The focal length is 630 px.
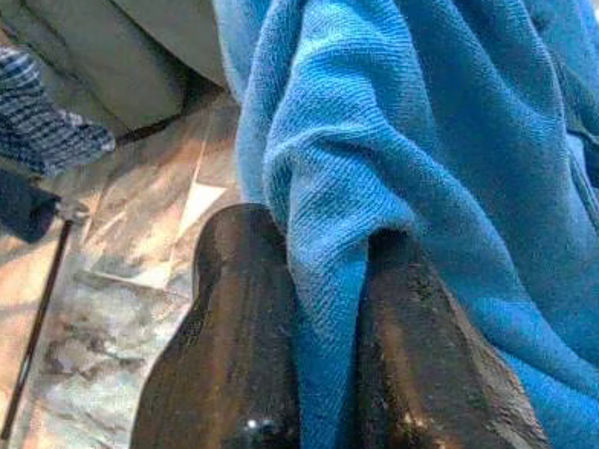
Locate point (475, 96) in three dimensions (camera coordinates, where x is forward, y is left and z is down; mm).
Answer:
(106, -30, -22)

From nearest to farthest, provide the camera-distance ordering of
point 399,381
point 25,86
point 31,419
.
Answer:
1. point 399,381
2. point 25,86
3. point 31,419

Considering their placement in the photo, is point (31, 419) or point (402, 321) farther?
point (31, 419)

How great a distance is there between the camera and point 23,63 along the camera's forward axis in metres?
0.778

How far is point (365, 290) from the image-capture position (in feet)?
0.232

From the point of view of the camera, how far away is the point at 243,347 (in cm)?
6.1

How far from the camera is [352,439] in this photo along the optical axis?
2.71 inches

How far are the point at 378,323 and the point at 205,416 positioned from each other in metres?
0.020

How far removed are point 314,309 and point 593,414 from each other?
0.052 metres

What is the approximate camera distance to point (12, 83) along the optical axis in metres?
0.792

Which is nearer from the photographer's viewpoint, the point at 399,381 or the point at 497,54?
the point at 399,381

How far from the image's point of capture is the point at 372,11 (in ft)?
0.285

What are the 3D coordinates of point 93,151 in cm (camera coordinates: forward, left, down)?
(93.2, 31.4, -11.1)

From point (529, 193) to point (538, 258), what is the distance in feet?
0.051

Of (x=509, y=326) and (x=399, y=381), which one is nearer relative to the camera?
(x=399, y=381)

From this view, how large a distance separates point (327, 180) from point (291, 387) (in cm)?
2.5

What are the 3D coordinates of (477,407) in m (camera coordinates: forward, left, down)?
(0.060, -0.017, 0.017)

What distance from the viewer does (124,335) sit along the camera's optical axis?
1.189 m

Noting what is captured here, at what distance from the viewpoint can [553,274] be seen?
12.7 cm

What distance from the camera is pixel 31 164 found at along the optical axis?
2.996ft

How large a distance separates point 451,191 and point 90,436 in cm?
116.4

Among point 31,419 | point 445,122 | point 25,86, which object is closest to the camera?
point 445,122

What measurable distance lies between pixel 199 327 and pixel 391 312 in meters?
0.020
